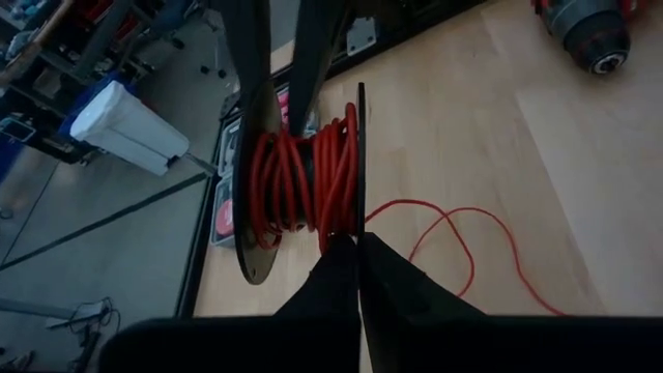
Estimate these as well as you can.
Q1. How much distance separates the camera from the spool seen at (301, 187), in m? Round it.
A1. roughly 0.11 m

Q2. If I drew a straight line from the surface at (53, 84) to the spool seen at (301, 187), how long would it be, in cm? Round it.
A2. roughly 409 cm

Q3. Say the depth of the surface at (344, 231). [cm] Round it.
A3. roughly 11 cm

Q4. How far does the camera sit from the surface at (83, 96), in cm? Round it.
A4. roughly 285 cm

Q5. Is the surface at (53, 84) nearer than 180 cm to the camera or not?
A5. no

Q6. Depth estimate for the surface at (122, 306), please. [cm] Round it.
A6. roughly 209 cm

